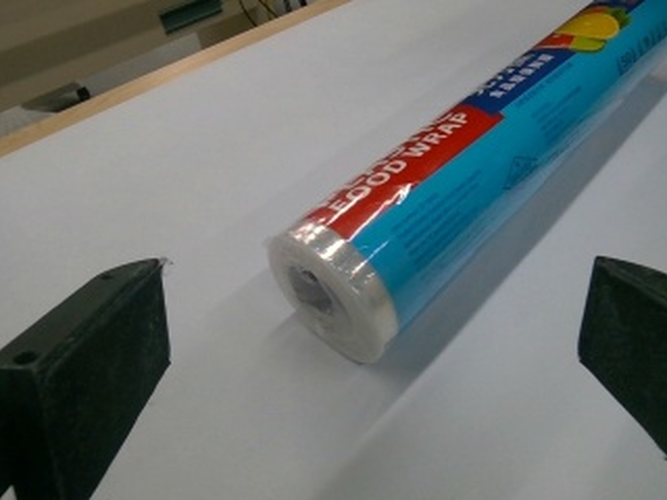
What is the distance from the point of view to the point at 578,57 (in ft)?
0.729

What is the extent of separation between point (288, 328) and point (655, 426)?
0.457 ft

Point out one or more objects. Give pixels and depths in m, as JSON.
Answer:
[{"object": "roll", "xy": [463, 178], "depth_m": 0.174}]

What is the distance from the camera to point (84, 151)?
33.6cm

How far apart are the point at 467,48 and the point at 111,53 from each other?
1.220 m

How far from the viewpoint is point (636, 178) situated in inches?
9.32

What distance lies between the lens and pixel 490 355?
17.6 cm

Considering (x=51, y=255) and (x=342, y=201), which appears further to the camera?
(x=51, y=255)

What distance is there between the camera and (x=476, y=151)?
181mm

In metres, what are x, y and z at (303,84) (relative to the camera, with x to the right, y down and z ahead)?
(-0.025, -0.135, 0.367)

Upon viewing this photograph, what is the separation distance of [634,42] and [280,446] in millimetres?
265

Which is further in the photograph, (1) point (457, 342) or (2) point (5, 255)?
(2) point (5, 255)

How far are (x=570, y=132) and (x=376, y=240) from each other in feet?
0.406

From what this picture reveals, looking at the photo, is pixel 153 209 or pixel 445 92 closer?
pixel 153 209

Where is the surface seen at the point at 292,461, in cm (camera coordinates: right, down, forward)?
(-1.4, 7.3, 15.6)

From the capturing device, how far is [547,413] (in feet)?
0.517

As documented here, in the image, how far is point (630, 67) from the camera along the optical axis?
0.238 meters

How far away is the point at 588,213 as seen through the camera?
8.80 inches
